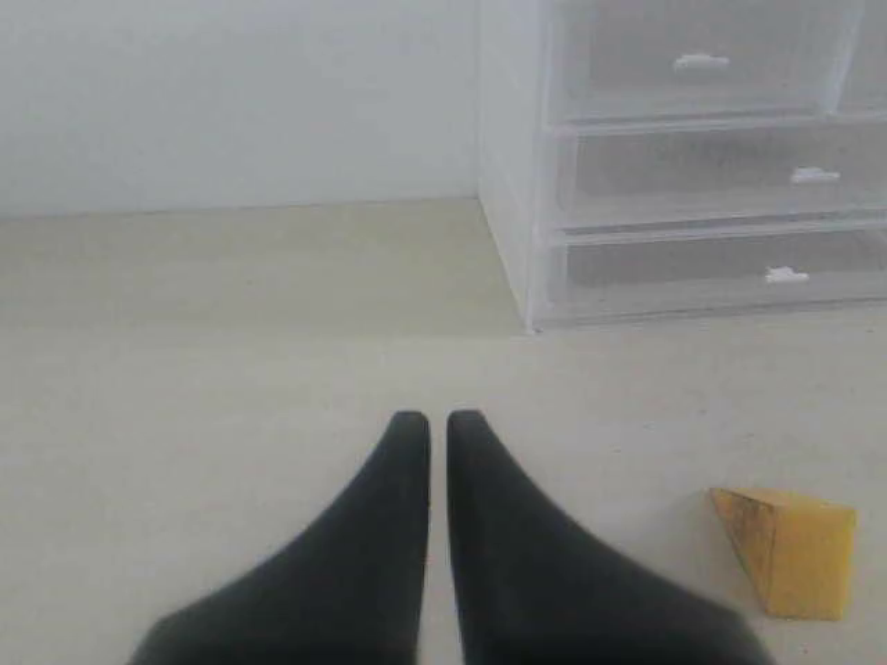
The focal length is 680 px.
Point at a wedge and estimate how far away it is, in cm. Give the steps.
Location: (790, 547)
Opposite edges: (734, 550), (851, 560)
Size in the image = √((851 - 734)² + (560 - 550)²) = 117 px
Actual size ≈ 5.0 cm
Distance = focal length × actual size / size in the image = 680 × 5.0 / 117 = 29.1 cm
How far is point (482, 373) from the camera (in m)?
0.45
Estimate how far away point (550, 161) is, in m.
0.43
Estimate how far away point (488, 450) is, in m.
0.10
